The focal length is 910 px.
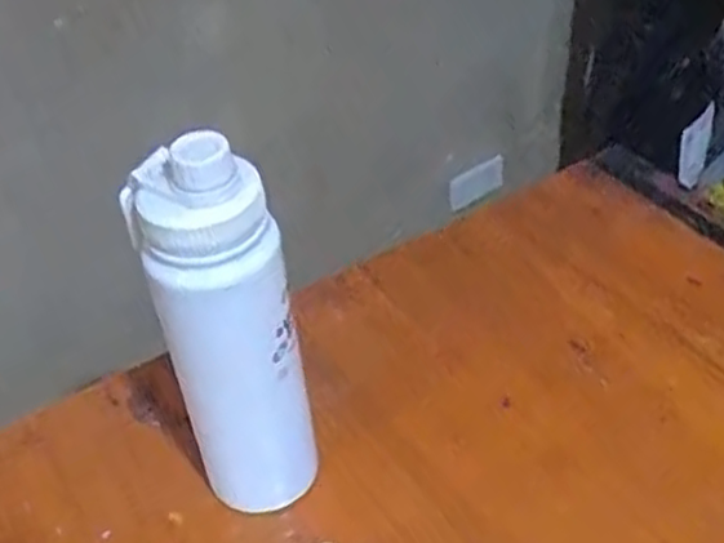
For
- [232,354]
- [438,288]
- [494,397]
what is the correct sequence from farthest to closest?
[438,288] → [494,397] → [232,354]

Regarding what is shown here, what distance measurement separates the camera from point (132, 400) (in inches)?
27.90

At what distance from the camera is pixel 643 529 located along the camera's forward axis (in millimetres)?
615

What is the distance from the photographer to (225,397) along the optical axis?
56.0 cm

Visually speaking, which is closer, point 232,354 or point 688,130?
point 232,354

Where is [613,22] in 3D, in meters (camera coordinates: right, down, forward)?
(0.502, -0.498, 1.860)

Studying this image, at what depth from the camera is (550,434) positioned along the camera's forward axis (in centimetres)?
68.3

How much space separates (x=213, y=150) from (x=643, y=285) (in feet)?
1.491

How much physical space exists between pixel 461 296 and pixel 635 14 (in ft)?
4.110

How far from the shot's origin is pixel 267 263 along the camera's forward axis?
0.505m

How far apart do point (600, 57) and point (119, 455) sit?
1.486 metres

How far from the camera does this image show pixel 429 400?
0.693 m

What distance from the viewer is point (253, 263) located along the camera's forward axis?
0.498 metres

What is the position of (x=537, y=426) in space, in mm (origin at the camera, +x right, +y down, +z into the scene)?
(132, 117, 687)

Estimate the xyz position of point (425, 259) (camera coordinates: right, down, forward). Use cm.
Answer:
(5.7, -1.0, 82.8)

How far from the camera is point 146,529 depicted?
613 mm

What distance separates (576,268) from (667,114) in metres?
1.070

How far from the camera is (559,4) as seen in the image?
6.367 feet

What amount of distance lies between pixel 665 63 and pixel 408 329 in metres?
1.249

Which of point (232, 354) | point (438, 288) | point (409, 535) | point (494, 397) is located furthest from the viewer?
point (438, 288)

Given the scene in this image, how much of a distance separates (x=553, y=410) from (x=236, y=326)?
0.292m

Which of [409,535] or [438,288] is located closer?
[409,535]

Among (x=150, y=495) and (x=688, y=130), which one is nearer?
(x=150, y=495)
